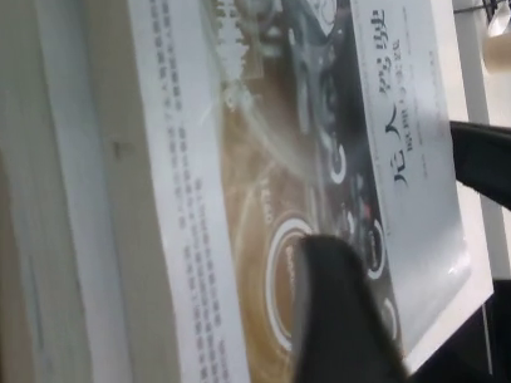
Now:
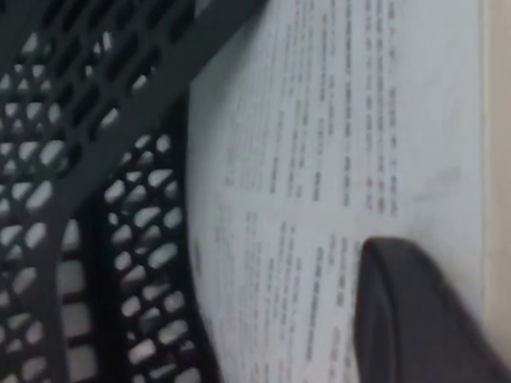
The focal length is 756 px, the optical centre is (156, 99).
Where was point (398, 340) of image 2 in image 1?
on the gripper
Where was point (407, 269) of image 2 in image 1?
on the gripper
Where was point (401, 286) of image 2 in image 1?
on the gripper
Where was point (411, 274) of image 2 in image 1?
on the gripper
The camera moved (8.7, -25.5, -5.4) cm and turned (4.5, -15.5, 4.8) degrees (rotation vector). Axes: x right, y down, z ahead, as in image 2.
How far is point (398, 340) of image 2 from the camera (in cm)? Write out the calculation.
In image 1: it moves with the camera, so can't triangulate
Depth by eye ≈ 8.2 cm
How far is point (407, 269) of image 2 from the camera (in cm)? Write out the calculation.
In image 1: it moves with the camera, so can't triangulate
Depth by eye ≈ 9.8 cm
